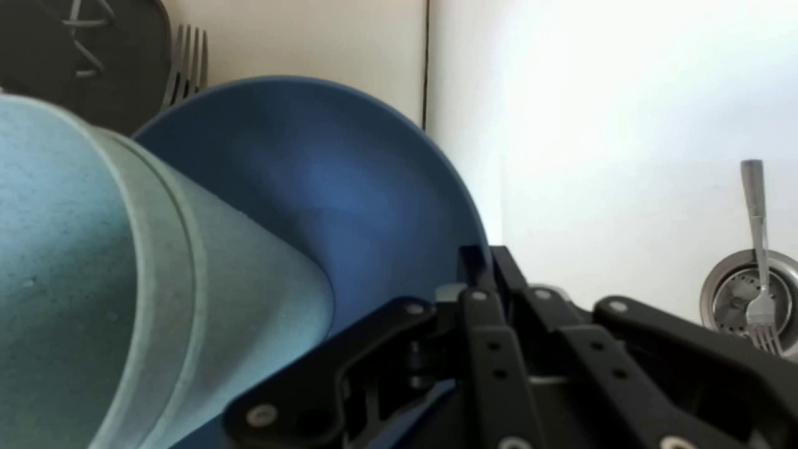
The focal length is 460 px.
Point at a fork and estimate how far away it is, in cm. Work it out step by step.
Location: (187, 80)
Opposite edges: (170, 66), (207, 73)
Size in the image = √((207 - 170)² + (73 - 66)²) = 38 px
Physical size ≈ 2.2 cm
Depth = focal length × physical size / size in the image = 460 × 2.2 / 38 = 26.6 cm
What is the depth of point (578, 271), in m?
0.443
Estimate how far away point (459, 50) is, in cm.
27.3
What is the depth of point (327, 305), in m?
0.224
